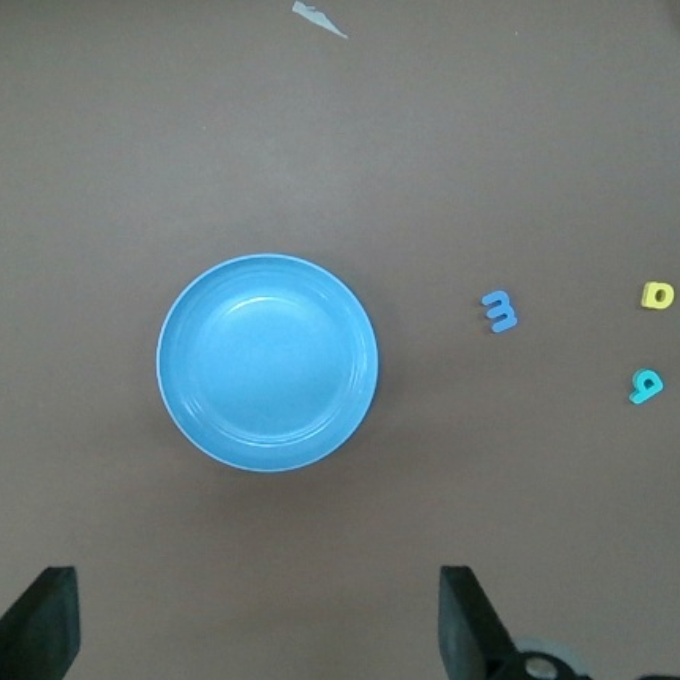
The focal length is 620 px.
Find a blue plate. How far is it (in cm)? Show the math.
Location: (268, 350)
Edges: (157, 362), (377, 362)
Apparent size = 377 − 157 = 220 px
True size ≈ 19.6 cm
Depth = focal length × true size ÷ apparent size = 620 × 19.6 ÷ 220 = 55.2 cm
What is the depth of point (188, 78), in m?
0.538
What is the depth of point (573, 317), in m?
0.569
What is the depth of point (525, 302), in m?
0.567
